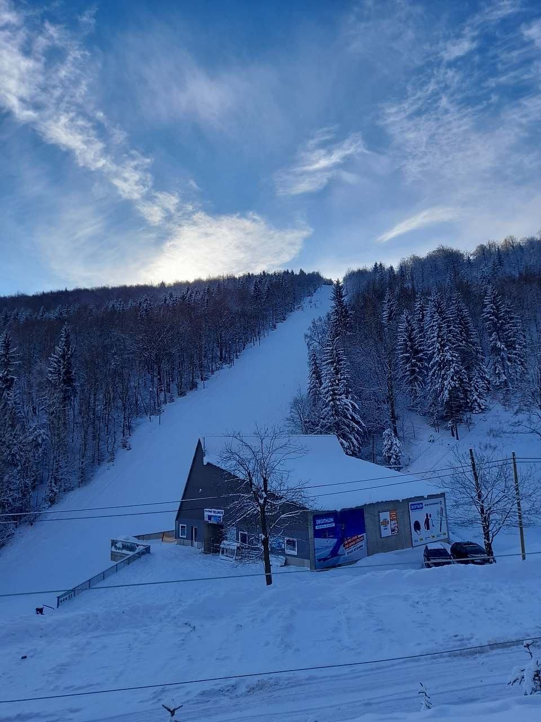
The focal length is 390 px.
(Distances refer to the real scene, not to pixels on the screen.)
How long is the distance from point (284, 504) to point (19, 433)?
108 ft

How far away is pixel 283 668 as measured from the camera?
853 centimetres

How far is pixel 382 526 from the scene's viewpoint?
2395cm

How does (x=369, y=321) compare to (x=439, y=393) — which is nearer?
(x=439, y=393)

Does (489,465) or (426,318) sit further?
(426,318)

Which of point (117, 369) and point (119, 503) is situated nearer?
point (119, 503)

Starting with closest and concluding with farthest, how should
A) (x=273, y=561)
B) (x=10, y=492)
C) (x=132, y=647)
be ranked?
(x=132, y=647) < (x=273, y=561) < (x=10, y=492)

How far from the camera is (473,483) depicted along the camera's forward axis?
883 inches

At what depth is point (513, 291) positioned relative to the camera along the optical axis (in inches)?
2697

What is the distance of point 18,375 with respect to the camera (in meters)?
57.2

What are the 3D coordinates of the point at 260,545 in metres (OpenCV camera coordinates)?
(-0.58, 10.90, 23.28)

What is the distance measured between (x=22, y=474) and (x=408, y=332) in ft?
153

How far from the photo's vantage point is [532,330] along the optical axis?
228 ft

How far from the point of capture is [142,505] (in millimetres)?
37969

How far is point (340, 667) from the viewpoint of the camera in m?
8.57

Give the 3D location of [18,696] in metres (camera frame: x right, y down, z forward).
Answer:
(-4.95, 6.60, 7.72)

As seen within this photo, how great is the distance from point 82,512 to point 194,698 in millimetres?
36802

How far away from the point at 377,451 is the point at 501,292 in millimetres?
43693

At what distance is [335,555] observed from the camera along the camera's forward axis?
2208cm

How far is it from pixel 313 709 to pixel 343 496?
16.7 metres

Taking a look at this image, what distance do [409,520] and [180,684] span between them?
20.5m

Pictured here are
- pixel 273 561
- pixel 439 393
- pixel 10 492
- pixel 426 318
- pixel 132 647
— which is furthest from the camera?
pixel 426 318

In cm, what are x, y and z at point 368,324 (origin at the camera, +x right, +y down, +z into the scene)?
(1495, -556, 6006)
